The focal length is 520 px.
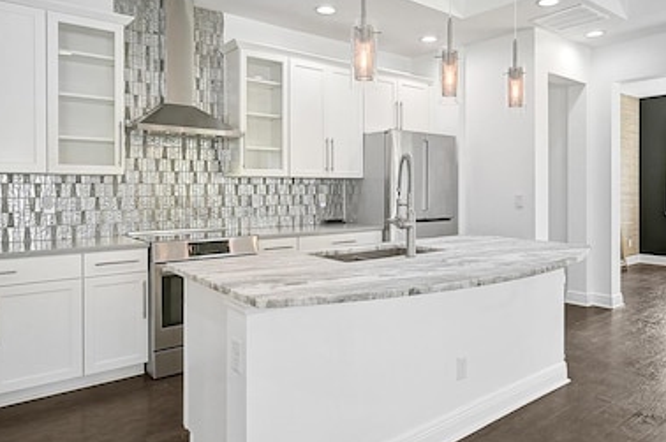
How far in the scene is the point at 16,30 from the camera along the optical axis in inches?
137

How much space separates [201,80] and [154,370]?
2348 mm

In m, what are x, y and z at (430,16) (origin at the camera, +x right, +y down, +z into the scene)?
(0.87, -1.81, 4.46)

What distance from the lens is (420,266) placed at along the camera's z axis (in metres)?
2.46

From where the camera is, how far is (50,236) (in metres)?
3.93

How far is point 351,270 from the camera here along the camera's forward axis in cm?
236

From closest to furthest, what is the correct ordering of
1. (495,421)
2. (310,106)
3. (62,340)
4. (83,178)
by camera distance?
(495,421), (62,340), (83,178), (310,106)

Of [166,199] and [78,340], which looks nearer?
[78,340]

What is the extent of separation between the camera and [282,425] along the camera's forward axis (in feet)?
6.84

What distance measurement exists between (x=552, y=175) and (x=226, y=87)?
3.73 meters

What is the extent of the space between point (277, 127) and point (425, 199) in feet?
5.20

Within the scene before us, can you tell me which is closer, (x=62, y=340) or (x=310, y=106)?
(x=62, y=340)

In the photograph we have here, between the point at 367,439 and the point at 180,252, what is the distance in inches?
76.5

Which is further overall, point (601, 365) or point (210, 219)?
point (210, 219)

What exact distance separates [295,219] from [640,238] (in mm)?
6621

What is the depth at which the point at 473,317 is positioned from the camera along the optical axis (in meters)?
2.73

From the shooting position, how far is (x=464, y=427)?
8.92 ft

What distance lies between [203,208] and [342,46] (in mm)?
2267

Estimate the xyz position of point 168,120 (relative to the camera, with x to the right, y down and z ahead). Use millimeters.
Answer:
(-1218, -767, 4045)

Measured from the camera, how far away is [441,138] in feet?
17.2

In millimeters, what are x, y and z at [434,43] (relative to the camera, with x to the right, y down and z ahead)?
(1081, -1884, 5331)

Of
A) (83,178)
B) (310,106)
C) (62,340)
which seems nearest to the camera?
(62,340)

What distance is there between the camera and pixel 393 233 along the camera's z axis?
4955mm
